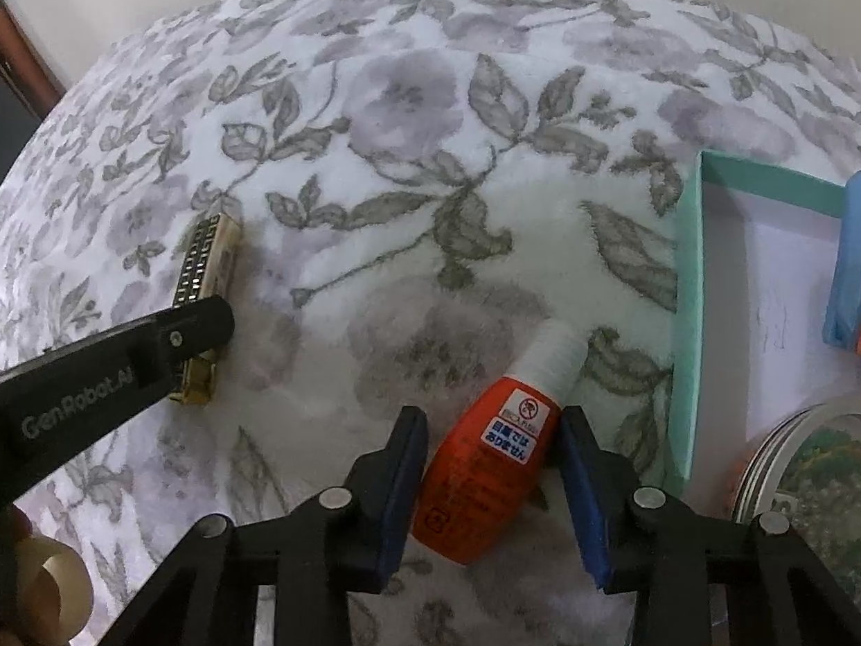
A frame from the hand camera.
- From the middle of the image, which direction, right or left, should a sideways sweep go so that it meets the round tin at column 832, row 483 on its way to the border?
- Right
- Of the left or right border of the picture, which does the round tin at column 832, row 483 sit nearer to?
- Right
